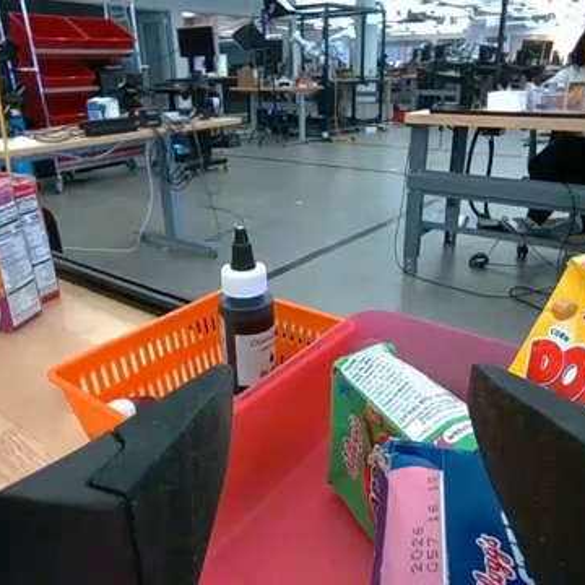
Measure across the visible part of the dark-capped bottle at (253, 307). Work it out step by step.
Physical span ≈ 3.1 cm
Edges: (222, 311), (273, 305)
Apparent span = √((273 - 222)² + (311 - 305)²) = 51 px
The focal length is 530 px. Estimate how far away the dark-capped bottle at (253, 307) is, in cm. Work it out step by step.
Distance from the camera = focal length × physical span / apparent span = 530 × 3.1 / 51 = 32.2 cm
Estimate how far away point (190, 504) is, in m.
0.08
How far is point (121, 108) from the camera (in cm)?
278.3
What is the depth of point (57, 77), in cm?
463.1
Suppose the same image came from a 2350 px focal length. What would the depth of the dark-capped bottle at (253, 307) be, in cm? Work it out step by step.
Distance from the camera = focal length × physical span / apparent span = 2350 × 3.1 / 51 = 142.8 cm
